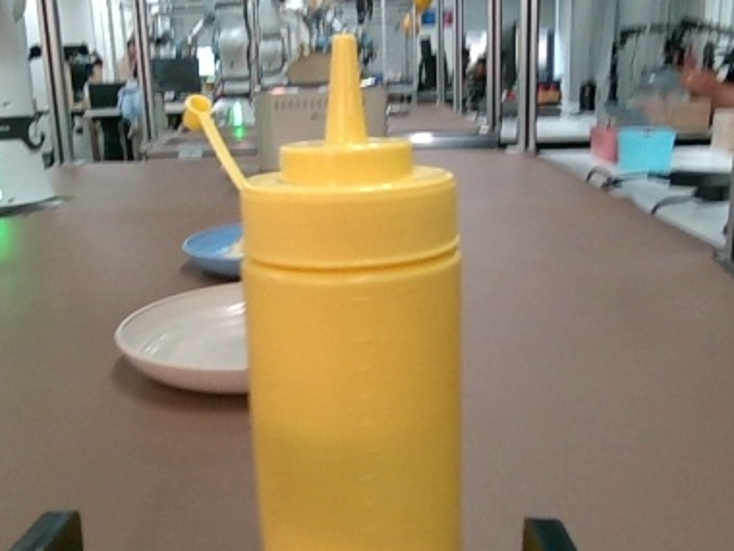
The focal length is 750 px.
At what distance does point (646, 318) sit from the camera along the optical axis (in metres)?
0.593

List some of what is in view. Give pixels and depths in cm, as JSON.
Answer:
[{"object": "yellow bottle", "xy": [350, 432], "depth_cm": 19.9}]

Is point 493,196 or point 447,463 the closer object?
point 447,463

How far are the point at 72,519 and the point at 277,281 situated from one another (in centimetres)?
7.7

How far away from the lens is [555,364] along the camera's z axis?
0.504 meters

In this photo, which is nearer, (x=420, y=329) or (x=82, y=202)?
(x=420, y=329)

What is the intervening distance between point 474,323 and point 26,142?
3.027 feet

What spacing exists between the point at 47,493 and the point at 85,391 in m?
0.127

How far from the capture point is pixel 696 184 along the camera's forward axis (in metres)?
1.225

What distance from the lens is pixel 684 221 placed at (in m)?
0.965

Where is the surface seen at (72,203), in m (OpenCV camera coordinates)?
(-0.498, -0.121, 1.251)

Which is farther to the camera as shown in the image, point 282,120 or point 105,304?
point 282,120

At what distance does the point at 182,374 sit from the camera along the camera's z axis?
1.479 feet

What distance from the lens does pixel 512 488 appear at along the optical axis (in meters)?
0.357

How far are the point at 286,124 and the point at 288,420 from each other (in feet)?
3.958

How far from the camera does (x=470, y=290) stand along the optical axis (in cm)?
67.9

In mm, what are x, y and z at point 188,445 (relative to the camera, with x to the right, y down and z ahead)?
(-97, 92, 406)

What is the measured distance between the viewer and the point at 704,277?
70.0 cm
